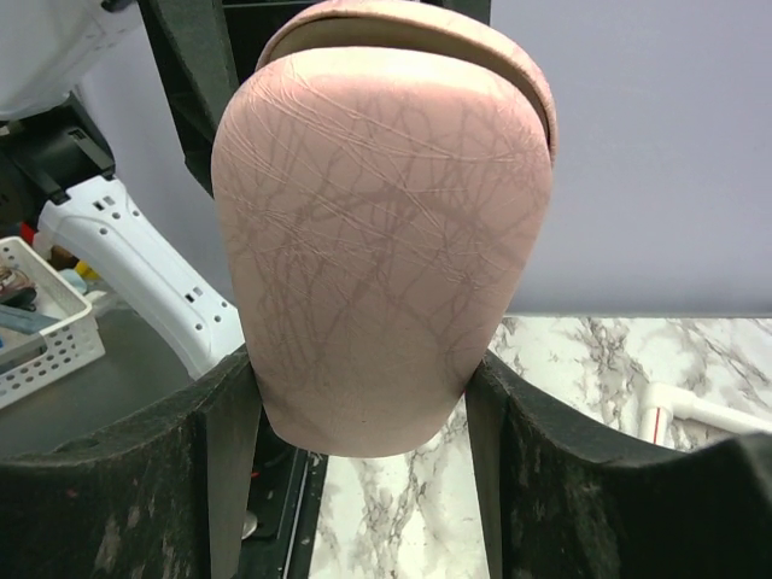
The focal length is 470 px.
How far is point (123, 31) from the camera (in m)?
0.290
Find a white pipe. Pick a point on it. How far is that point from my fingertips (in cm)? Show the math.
Where the fingertips would meet: at (371, 355), depth ≈ 14.9 cm
White pipe: at (666, 403), depth ≈ 51.5 cm
Forward = object depth − fingertip depth = 51.5 − 14.9 = 36.6 cm
Right of the fingertips ≈ 31.0 cm
Down from the fingertips ≈ 10.2 cm
Straight-line distance = √(forward² + right² + down²) = √(36.6² + 31.0² + 10.2²) = 49.0 cm
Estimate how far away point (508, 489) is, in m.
0.096
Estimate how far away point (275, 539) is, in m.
0.439
